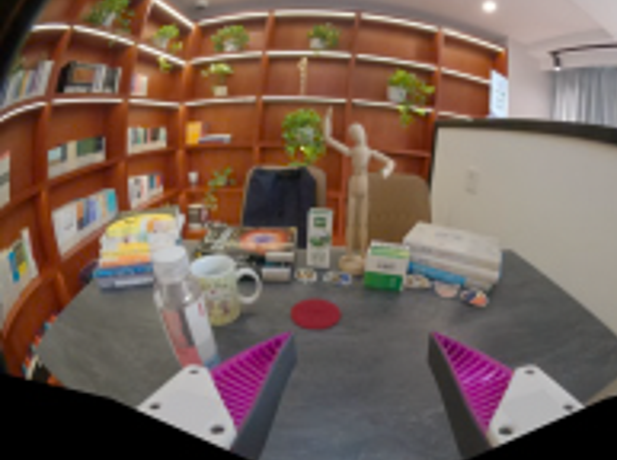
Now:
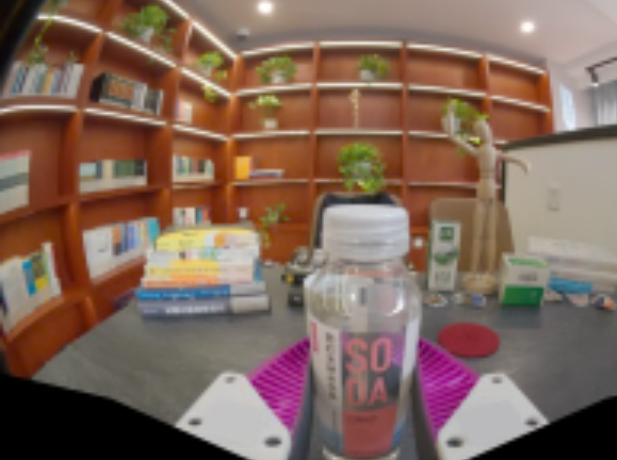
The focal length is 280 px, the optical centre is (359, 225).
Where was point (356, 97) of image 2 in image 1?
[304, 65]
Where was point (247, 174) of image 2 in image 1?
[197, 139]
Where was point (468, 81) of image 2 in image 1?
[420, 53]
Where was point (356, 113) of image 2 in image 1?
[302, 81]
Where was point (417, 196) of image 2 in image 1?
hidden
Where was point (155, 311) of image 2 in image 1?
[108, 285]
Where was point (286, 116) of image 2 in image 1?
[236, 83]
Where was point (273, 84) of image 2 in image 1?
[226, 52]
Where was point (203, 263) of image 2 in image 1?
[138, 246]
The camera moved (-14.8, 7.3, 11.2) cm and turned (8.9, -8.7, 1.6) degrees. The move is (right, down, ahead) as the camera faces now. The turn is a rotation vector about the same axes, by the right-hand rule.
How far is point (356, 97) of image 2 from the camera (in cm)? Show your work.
In image 1: (304, 65)
Lens distortion: too large to triangulate
Estimated depth ≈ 228.5 cm
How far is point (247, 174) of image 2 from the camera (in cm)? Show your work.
In image 1: (197, 139)
Lens distortion: too large to triangulate
Estimated depth ≈ 238.9 cm
